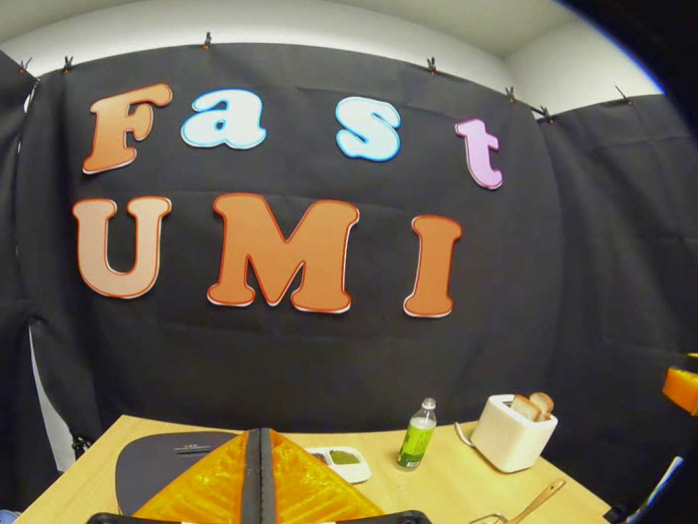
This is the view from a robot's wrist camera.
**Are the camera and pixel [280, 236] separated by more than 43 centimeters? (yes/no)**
Yes.

